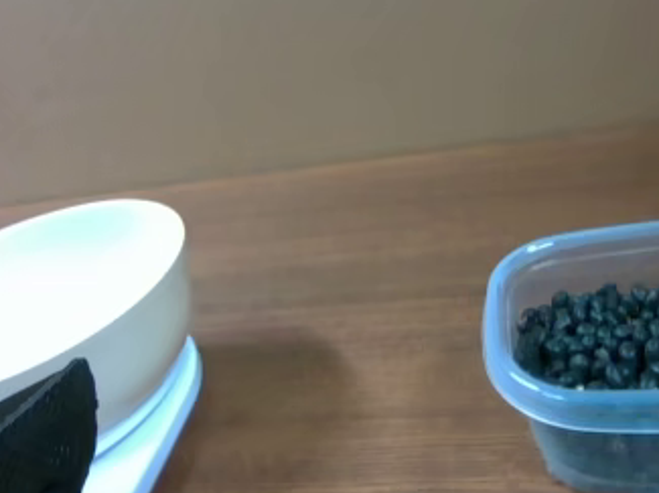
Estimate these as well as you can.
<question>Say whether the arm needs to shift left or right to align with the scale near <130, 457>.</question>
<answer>left</answer>
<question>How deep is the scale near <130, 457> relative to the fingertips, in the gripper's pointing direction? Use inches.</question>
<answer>6.3</answer>
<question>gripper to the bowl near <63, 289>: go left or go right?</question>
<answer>left</answer>
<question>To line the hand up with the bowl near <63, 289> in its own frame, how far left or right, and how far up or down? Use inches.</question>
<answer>left 8.7 and down 6.6</answer>
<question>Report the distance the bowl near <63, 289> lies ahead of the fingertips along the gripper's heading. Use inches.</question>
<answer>10.4</answer>
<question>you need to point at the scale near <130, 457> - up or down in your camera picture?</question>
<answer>down</answer>
